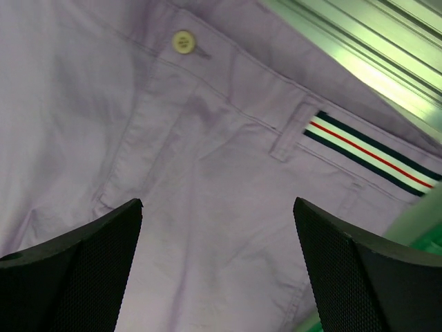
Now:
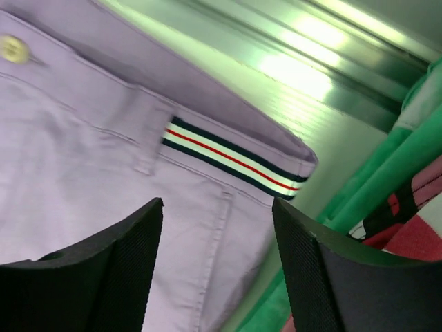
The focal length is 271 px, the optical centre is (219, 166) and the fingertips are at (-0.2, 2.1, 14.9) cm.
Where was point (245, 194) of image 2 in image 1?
[377, 187]
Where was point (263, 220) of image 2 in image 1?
[389, 213]
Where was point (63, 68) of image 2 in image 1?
[226, 60]
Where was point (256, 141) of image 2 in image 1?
[400, 140]
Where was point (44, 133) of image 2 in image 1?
[194, 116]
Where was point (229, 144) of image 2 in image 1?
[370, 141]
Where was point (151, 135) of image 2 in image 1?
[294, 126]
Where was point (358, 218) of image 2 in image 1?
out of view
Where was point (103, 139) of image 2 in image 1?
[247, 125]
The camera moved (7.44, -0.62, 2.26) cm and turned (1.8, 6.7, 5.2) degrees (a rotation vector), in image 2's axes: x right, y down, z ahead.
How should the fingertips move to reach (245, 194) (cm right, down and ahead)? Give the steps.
Same point in image 1: (377, 187)
Lens distortion: small
With the camera's turn undone = (377, 187) rotated by (-1.8, -6.7, -5.2) degrees = (339, 182)
Disparity in x = 339 - 245 = 94 px
Pixels from centre = 339 - 219 = 120 px
Depth = (focal length * move right - pixels from centre * move ahead) / disparity = (271 * 7.44 - 120 * 2.26) / 94 = (2016.24 - 271.2) / 94 = 1745.04 / 94 = 18.6 cm
Right of the camera = (x - centre x) * depth / focal length = (245 - 219) * 18.6 / 271 = 1.8 cm
Down from the camera = (y - centre y) * depth / focal length = (194 - 166) * 18.6 / 271 = 1.9 cm
From the fingertips = (right, down, depth) - fingertips = (1.8, 1.9, 18.6) - (-0.2, 2.1, 14.9) = (2.0, -0.2, 3.7) cm
Would closing now pinch that exact spot? no
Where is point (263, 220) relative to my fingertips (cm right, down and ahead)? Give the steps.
Same point in image 1: (389, 213)
Lens distortion: small
With the camera's turn undone = (389, 213) rotated by (-1.8, -6.7, -5.2) degrees = (352, 205)
Disparity in x = 352 - 263 = 89 px
Pixels from centre = 352 - 219 = 133 px
Depth = (focal length * move right - pixels from centre * move ahead) / disparity = (271 * 7.44 - 133 * 2.26) / 89 = (2016.24 - 300.58) / 89 = 1715.66 / 89 = 19.3 cm
Right of the camera = (x - centre x) * depth / focal length = (263 - 219) * 19.3 / 271 = 3.1 cm
Down from the camera = (y - centre y) * depth / focal length = (220 - 166) * 19.3 / 271 = 3.8 cm
From the fingertips = (right, down, depth) - fingertips = (3.1, 3.8, 19.3) - (-0.2, 2.1, 14.9) = (3.3, 1.7, 4.4) cm
Would closing now pinch that exact spot? no
